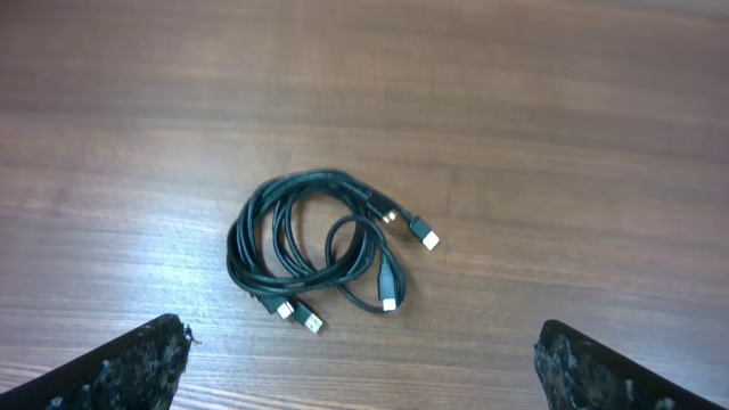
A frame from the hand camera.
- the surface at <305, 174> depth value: 33.8 cm
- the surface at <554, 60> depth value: 44.0 cm
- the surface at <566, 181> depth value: 37.8 cm
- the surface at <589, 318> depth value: 32.7 cm
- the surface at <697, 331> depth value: 32.8 cm
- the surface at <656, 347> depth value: 32.1 cm
